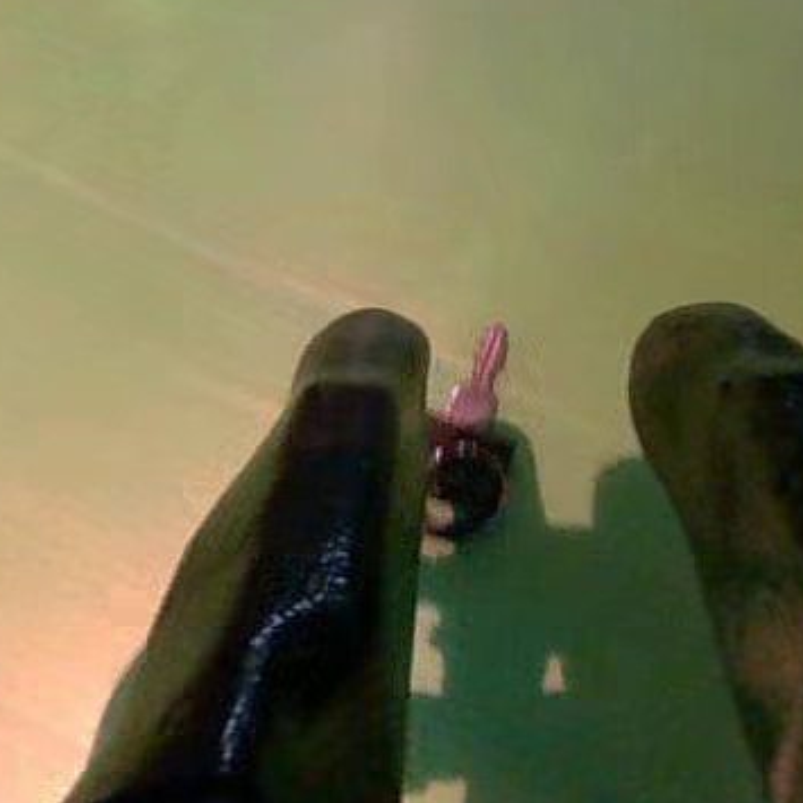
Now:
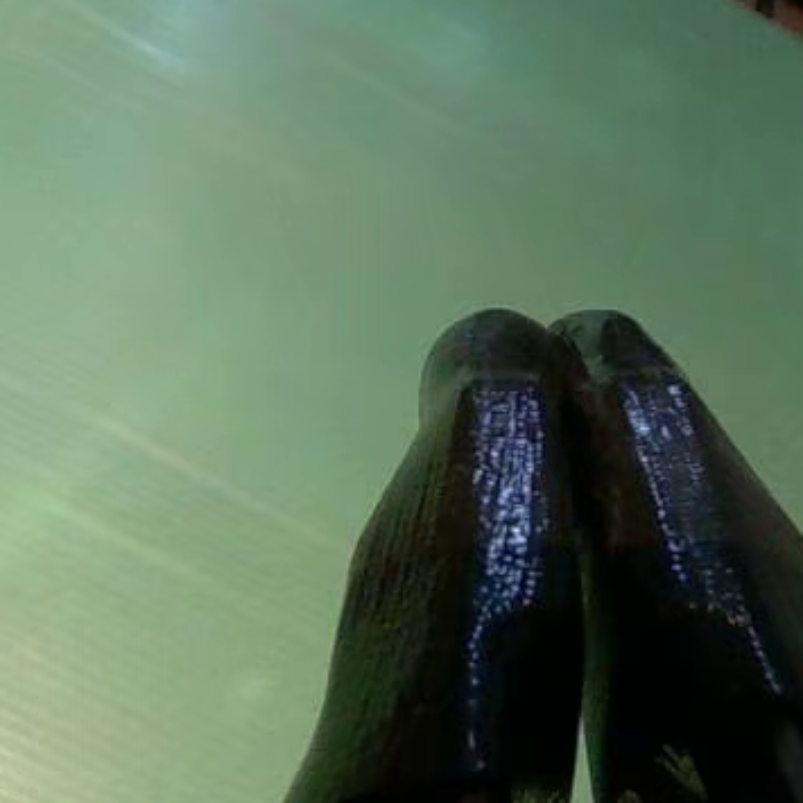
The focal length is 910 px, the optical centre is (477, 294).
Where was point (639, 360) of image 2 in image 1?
on the gripper
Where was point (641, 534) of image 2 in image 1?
on the gripper
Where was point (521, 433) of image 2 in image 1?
on the gripper
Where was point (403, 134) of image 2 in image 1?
out of view
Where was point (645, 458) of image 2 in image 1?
on the gripper
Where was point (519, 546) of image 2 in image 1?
on the gripper
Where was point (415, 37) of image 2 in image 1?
out of view
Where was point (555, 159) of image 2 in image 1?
out of view
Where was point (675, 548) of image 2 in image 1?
on the gripper
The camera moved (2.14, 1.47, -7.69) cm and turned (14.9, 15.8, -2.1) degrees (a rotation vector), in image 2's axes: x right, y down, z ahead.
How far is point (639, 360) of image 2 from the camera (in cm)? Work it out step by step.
Same point in image 1: it moves with the camera, so can't triangulate
Depth by eye ~ 7.9 cm
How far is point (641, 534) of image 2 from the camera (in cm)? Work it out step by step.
Same point in image 1: it moves with the camera, so can't triangulate
Depth by eye ~ 6.3 cm
